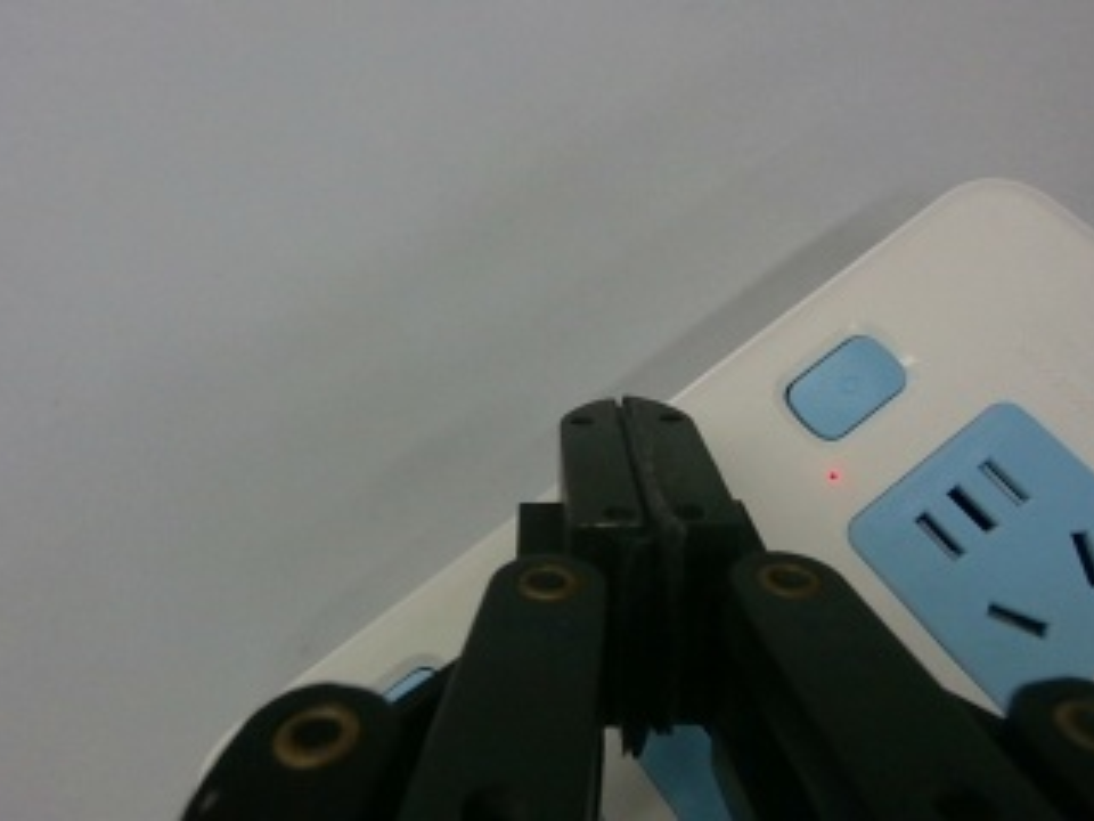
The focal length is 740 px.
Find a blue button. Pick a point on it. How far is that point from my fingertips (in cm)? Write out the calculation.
Where the fingertips would meet: pixel (624, 460), depth ≈ 11.4 cm
Blue button: pixel (856, 381), depth ≈ 11.8 cm
Ahead = object depth − fingertip depth = 11.8 − 11.4 = 0.4 cm
Right of the fingertips ≈ 3.7 cm
Down from the fingertips ≈ -1.2 cm
Distance = √(ahead² + right² + down²) = √(0.4² + 3.7² + (-1.2)²) = 3.9 cm
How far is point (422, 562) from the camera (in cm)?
14.5
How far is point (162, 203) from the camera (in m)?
0.18
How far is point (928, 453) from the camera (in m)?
0.11
